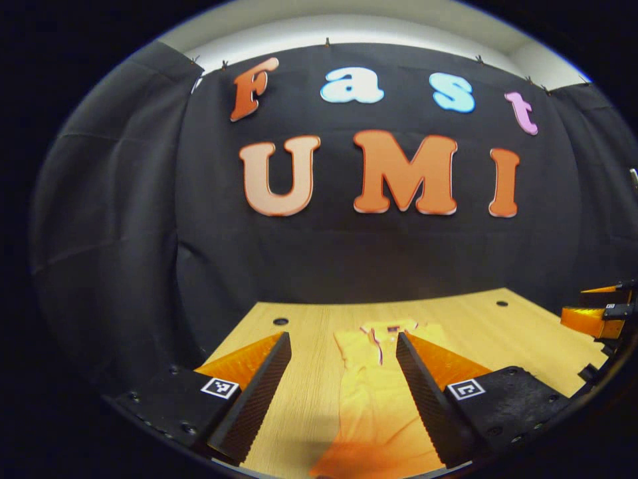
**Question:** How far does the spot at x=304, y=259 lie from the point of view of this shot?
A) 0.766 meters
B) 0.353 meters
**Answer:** A

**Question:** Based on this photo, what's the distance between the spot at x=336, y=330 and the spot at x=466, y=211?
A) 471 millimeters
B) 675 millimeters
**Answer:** B

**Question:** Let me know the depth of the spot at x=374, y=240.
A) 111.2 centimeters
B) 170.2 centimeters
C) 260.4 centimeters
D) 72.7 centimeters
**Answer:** D

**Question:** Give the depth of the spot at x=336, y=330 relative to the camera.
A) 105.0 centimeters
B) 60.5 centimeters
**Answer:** B

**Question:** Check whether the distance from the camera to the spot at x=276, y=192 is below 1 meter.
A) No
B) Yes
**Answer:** B

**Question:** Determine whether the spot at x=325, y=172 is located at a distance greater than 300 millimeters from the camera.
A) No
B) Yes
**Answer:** B

